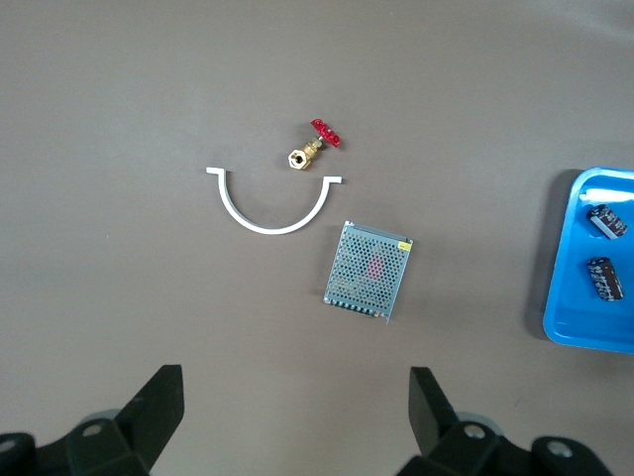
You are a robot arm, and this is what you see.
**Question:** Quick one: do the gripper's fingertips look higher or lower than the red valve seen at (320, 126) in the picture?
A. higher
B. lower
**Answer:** B.

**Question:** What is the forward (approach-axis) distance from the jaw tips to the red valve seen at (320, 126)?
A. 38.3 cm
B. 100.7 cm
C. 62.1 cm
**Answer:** A.

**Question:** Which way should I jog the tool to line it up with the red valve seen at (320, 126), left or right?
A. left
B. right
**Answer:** B.

